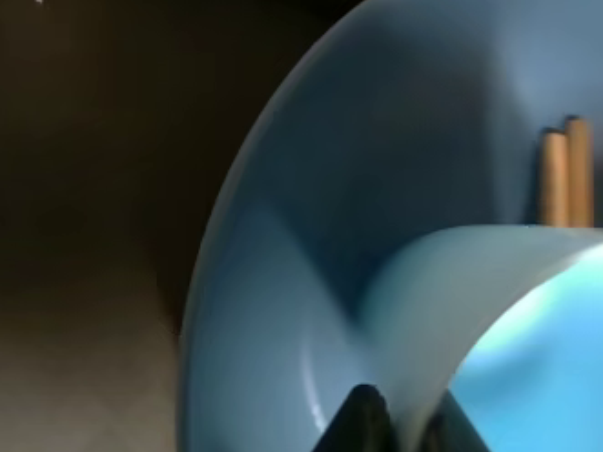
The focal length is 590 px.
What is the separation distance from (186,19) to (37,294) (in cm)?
7.4

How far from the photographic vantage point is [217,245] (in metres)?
0.131

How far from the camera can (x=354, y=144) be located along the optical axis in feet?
0.500

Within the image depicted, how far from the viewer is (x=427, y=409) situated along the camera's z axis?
0.078 m

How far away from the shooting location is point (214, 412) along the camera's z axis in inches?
5.30

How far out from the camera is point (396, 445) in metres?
0.080

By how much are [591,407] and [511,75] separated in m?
0.092

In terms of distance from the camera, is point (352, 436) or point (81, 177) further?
point (81, 177)

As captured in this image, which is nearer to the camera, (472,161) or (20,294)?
(20,294)

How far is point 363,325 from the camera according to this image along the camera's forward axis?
0.160 metres

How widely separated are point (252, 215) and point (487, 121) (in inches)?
3.00

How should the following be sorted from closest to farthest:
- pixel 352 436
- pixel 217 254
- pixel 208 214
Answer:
pixel 352 436 < pixel 217 254 < pixel 208 214

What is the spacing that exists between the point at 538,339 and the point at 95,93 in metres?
0.125

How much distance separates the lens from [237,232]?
0.445 ft

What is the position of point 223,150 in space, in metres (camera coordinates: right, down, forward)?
(-0.020, -0.020, 0.158)

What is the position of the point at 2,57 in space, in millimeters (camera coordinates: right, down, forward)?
(-64, -37, 139)

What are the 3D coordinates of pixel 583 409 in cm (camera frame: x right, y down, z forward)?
(7.0, 4.6, 13.9)

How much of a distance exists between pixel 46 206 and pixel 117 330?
0.107ft

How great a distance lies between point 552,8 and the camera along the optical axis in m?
0.150

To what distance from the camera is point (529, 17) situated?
0.151 metres

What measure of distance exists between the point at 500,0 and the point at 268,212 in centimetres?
8.0

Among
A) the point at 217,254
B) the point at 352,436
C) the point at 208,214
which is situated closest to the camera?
the point at 352,436

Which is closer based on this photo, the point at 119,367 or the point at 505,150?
the point at 119,367
